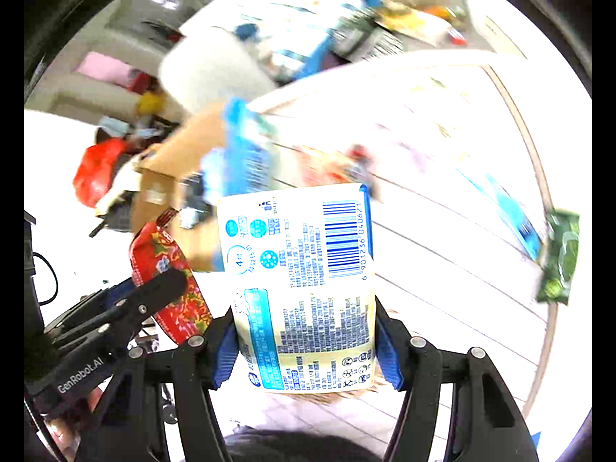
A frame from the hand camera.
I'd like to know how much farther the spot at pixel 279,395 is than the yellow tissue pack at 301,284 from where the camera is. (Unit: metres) The range offset of the spot at pixel 279,395 beyond the yellow tissue pack at 301,284 is 0.217 meters.
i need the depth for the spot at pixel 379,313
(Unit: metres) The distance from the camera to the spot at pixel 379,313 is 0.090 meters.
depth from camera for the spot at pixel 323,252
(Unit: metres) The camera is separated from the spot at pixel 323,252 by 0.081 meters.
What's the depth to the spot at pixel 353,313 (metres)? The depth of the spot at pixel 353,313 is 0.082 meters.
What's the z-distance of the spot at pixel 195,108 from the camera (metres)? The camera is separated from the spot at pixel 195,108 by 0.699 meters.
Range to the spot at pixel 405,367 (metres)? From where the picture was taken, the spot at pixel 405,367 is about 0.061 meters away.
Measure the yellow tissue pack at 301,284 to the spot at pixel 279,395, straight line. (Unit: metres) The distance of the yellow tissue pack at 301,284 from the spot at pixel 279,395 is about 0.328 meters.
